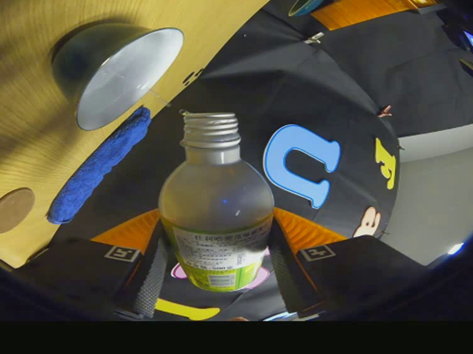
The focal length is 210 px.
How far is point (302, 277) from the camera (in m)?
0.061
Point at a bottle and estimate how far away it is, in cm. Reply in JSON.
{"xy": [214, 202], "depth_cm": 9.4}
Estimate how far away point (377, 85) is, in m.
0.638
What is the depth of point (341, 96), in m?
0.589
